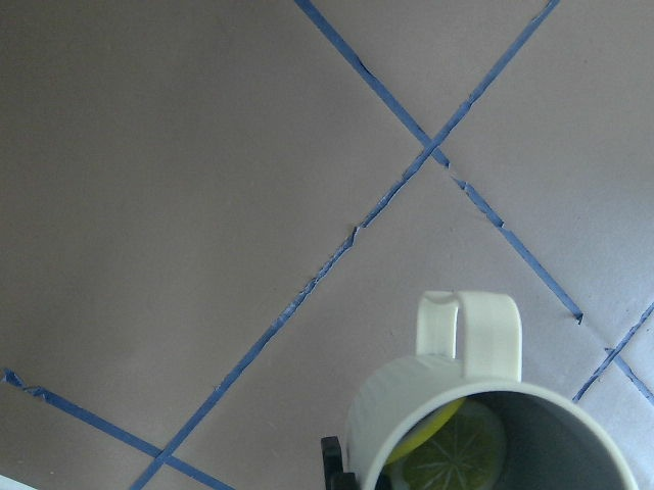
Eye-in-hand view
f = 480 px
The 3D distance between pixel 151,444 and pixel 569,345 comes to 49.0 cm.
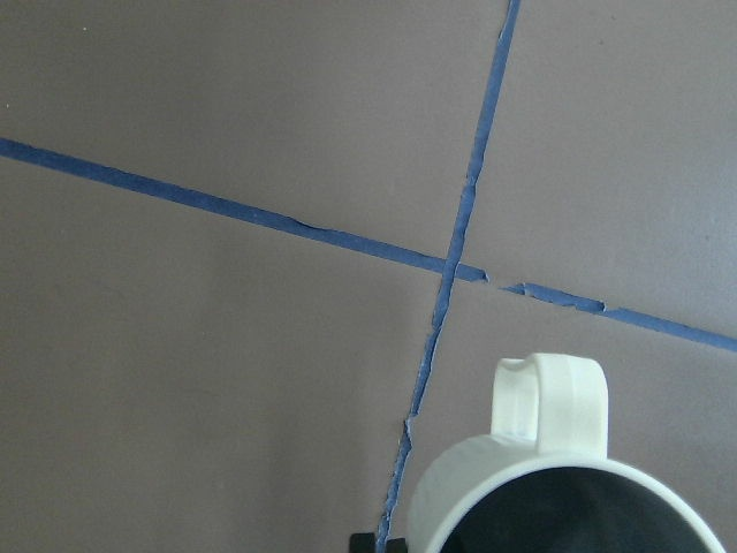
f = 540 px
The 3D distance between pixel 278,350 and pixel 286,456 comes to 6.9 cm.
